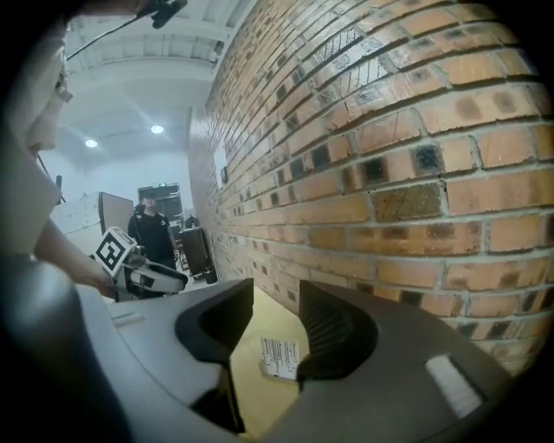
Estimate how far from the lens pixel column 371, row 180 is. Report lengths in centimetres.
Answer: Approximately 19.7 cm.
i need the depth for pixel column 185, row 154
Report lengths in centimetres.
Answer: Its depth is about 501.7 cm.
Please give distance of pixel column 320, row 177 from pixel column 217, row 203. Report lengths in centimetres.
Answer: Just about 103.3 cm.
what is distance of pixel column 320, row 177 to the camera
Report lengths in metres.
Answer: 0.280 m.
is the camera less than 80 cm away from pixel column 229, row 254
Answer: no
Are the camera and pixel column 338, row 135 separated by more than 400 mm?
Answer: no
